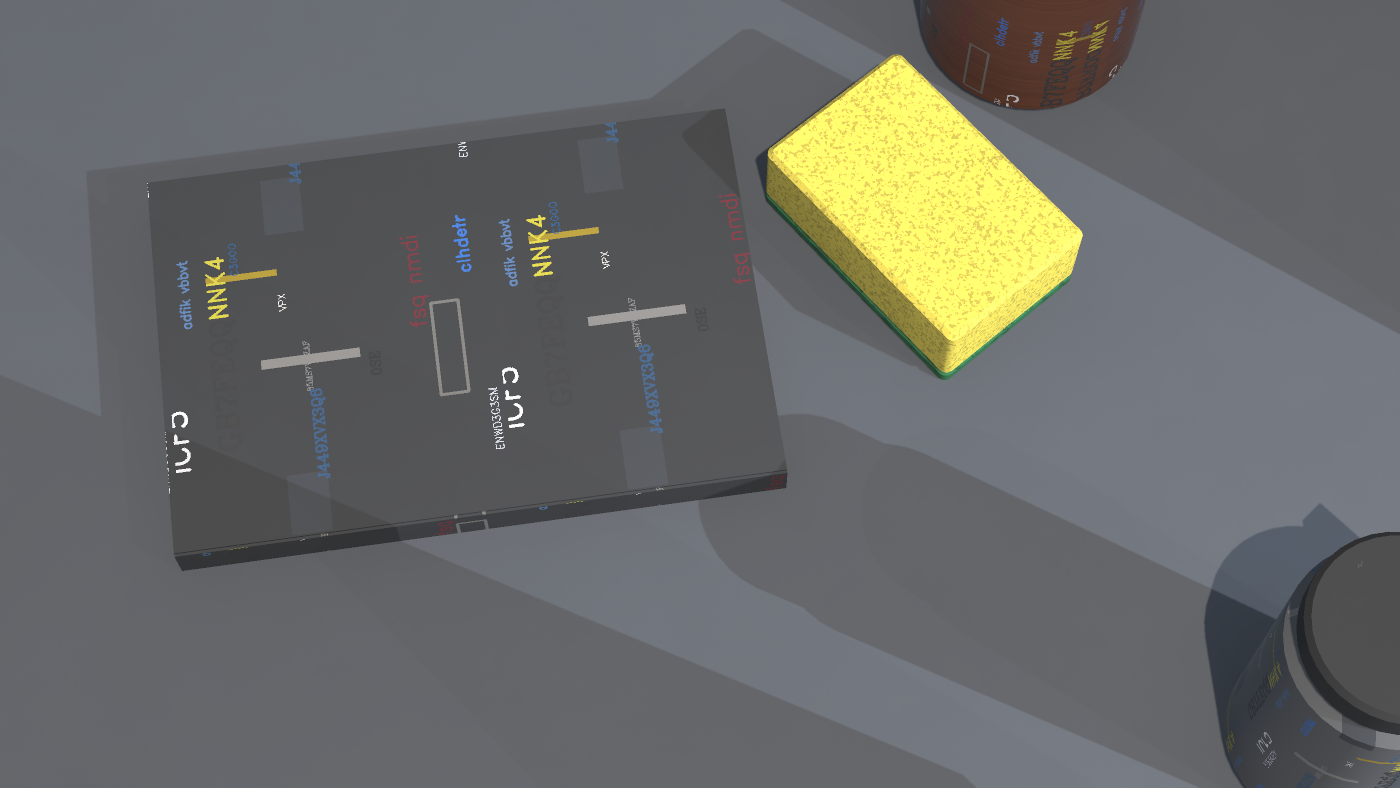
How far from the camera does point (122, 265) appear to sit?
1004 mm

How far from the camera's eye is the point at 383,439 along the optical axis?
0.959 metres

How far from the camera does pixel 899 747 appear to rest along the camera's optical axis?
0.929 metres

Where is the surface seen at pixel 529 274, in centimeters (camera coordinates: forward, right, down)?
(98.5, -6.4, -4.5)

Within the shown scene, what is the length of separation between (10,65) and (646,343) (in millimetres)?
284

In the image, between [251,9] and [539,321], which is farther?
[251,9]

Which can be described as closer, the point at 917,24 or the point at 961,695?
the point at 961,695

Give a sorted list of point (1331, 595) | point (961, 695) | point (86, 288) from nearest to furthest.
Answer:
point (1331, 595) → point (961, 695) → point (86, 288)

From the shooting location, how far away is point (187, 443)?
958 mm

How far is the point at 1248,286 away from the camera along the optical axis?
1001 mm

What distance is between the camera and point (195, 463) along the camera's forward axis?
95.5cm

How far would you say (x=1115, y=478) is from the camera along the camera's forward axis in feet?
3.181

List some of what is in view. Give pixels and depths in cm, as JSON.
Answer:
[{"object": "book", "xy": [459, 339], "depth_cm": 97.4}]

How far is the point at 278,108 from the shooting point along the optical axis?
1.032 metres

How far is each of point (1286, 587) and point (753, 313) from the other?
0.717 ft

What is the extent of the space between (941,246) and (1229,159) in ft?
0.446

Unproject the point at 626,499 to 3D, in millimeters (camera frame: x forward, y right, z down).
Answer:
(955, -27, 38)

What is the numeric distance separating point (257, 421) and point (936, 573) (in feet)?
0.833
